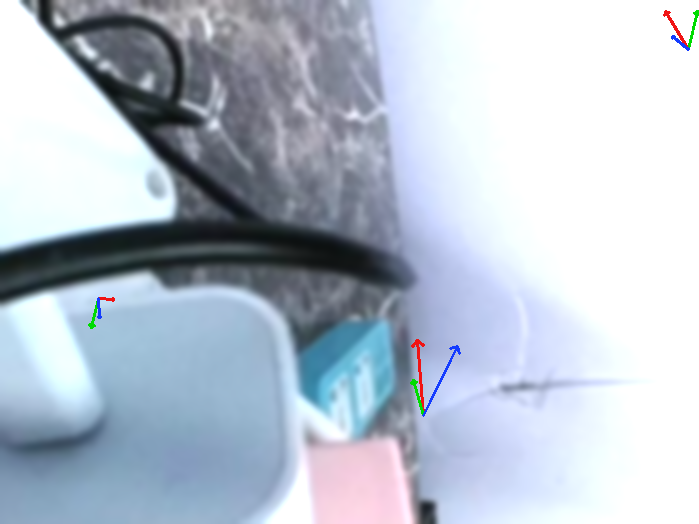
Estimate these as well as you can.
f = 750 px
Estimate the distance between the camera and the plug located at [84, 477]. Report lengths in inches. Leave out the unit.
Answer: 2
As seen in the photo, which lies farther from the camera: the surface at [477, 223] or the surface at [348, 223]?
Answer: surface at [477, 223]
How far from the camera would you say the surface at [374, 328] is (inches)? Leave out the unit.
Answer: 18
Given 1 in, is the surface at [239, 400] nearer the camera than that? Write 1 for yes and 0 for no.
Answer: 0
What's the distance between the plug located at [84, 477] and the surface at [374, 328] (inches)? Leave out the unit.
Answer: 16
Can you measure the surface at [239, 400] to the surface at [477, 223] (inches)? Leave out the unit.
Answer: 29
